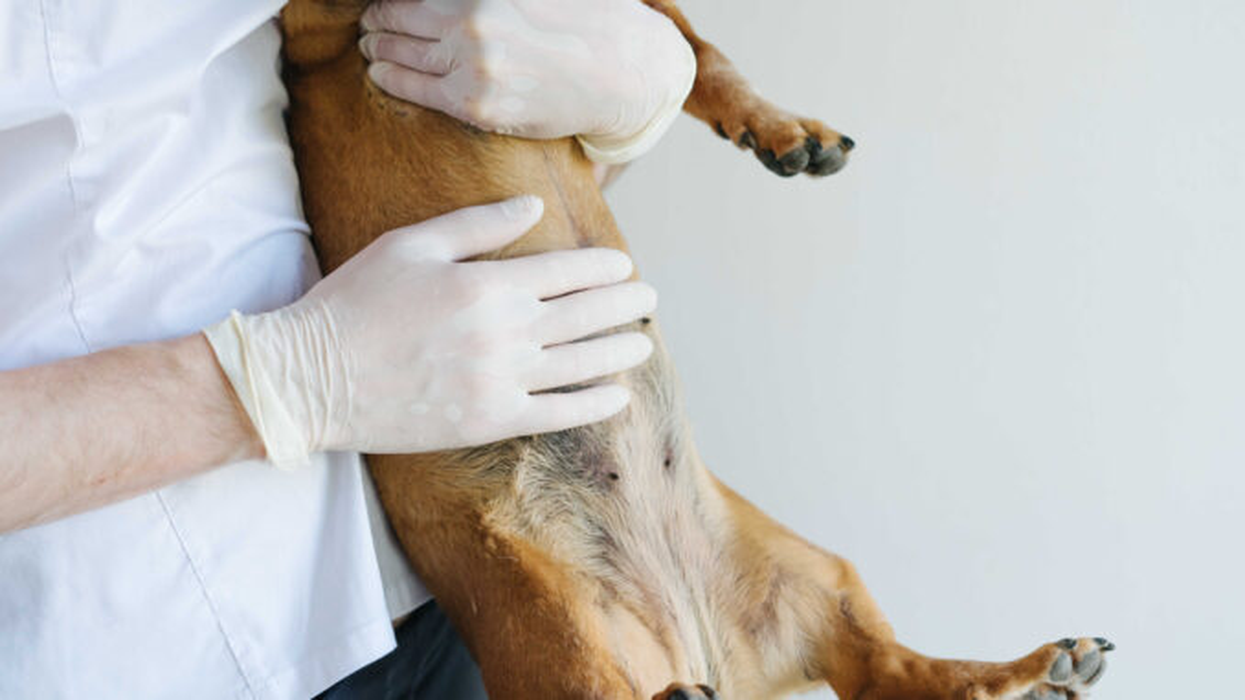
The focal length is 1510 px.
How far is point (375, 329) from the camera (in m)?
0.828
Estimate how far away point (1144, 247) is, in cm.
121.6
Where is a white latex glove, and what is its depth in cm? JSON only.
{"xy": [437, 344], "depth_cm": 83.4}
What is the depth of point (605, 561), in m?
0.946
